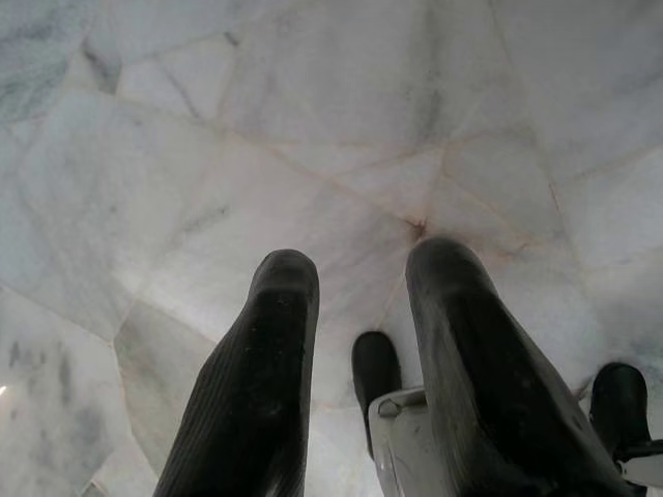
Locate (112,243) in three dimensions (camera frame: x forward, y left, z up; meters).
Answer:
(0.708, 0.379, 0.002)

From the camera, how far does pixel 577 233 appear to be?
0.64 meters

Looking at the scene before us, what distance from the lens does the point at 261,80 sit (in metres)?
0.72

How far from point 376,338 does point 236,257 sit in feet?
0.85

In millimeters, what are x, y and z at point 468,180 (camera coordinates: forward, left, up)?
(669, -217, 103)

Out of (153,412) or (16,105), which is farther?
(16,105)

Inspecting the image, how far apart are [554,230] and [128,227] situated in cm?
70.0

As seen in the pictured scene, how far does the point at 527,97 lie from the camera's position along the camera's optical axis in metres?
0.68

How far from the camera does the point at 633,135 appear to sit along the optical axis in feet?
2.17

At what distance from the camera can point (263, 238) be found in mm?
680

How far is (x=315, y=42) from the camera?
723 millimetres

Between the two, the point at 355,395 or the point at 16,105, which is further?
the point at 16,105

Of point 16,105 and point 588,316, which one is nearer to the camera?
point 588,316

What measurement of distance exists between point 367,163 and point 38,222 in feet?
1.92

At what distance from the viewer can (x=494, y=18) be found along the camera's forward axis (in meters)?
0.70

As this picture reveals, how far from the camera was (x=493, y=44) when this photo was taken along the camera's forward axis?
698 mm

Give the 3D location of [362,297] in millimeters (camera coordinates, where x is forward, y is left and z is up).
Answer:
(650, -44, -82)

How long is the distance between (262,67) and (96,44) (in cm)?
32.9

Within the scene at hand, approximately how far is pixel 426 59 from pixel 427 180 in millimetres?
213

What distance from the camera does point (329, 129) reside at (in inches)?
27.51

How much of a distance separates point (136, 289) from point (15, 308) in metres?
0.22
